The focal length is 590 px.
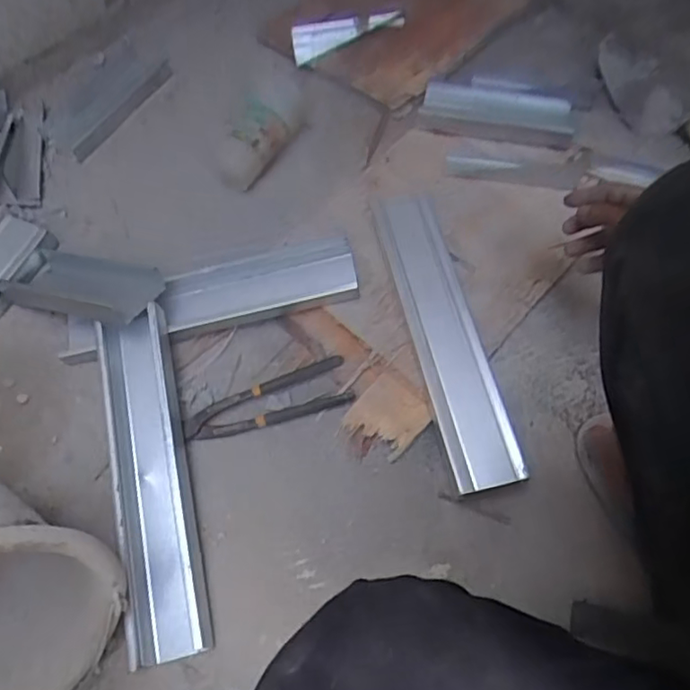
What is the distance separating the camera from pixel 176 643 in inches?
23.87

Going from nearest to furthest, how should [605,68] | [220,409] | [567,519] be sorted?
[567,519] < [220,409] < [605,68]

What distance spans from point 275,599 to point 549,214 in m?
0.583

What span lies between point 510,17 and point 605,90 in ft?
0.663

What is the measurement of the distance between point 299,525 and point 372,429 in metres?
0.132

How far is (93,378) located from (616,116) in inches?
32.29

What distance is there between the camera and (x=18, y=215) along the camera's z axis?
86.1 centimetres

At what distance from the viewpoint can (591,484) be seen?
647 millimetres

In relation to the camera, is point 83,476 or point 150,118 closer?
point 83,476

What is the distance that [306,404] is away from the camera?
0.702 metres

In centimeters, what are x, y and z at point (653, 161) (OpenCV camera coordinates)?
(45.1, -26.7, 86.3)

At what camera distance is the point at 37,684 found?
0.585m

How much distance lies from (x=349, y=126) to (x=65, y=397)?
0.539 metres

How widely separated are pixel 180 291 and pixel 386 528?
0.383m

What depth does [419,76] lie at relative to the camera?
0.939m

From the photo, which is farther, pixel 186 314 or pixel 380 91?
pixel 380 91

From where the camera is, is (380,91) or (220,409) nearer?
(220,409)

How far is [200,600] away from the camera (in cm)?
60.4

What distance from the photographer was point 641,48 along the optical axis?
907mm

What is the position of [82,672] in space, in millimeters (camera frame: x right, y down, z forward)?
(-258, 322, 589)

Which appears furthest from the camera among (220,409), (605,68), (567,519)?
(605,68)

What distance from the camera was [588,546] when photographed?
0.610 meters

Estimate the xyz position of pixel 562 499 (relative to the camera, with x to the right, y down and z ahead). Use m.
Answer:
(0.235, 0.167, 0.644)
